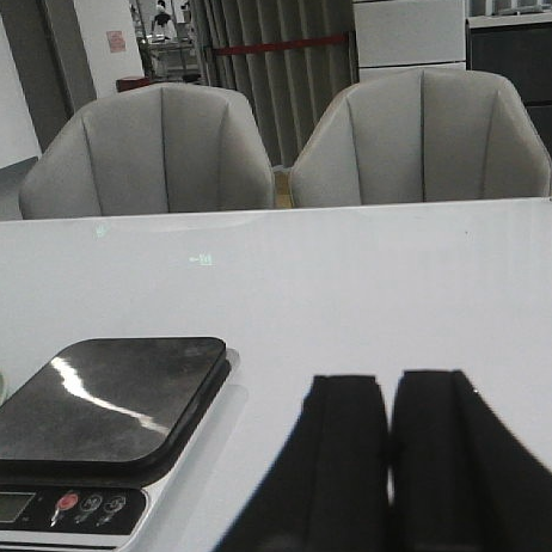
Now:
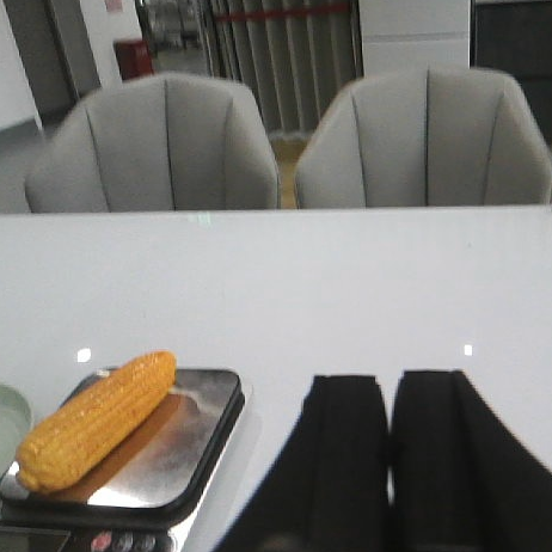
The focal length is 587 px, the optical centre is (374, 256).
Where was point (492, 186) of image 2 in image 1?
[490, 187]
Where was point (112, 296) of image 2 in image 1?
[98, 284]
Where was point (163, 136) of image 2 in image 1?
[157, 144]
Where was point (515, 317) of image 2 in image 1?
[515, 292]
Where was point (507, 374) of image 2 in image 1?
[507, 343]
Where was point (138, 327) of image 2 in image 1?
[122, 311]
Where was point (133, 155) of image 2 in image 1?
[127, 164]
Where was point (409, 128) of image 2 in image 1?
[404, 131]
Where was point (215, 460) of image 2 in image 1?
[196, 422]
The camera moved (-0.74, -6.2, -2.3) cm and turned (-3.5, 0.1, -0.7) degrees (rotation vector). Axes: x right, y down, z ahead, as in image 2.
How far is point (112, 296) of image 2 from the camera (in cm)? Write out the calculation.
Same point in image 1: (98, 284)
Lens distortion: small
Without the rotation = (98, 284) rotated by (3.5, -0.1, 0.7) degrees = (97, 245)
Disparity in y = 245 - 296 = -51 px
Pixels from centre = 245 - 256 = -11 px
Depth = (focal length * move down - pixels from centre * move ahead) / disparity = (587 * (-6.2) - (-11) * (-2.3)) / (-51) = (-3639.4 - 25.3) / (-51) = -3664.7 / (-51) = 71.9 cm
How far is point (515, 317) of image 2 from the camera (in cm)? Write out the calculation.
Same point in image 1: (515, 292)
Lens distortion: small
Without the rotation = (515, 292) rotated by (3.5, -0.1, 0.7) degrees = (513, 258)
Disparity in y = 258 - 317 = -59 px
Pixels from centre = 258 - 256 = 2 px
Depth = (focal length * move down - pixels from centre * move ahead) / disparity = (587 * (-6.2) - 2 * (-2.3)) / (-59) = (-3639.4 - (-4.6)) / (-59) = -3634.8 / (-59) = 61.6 cm
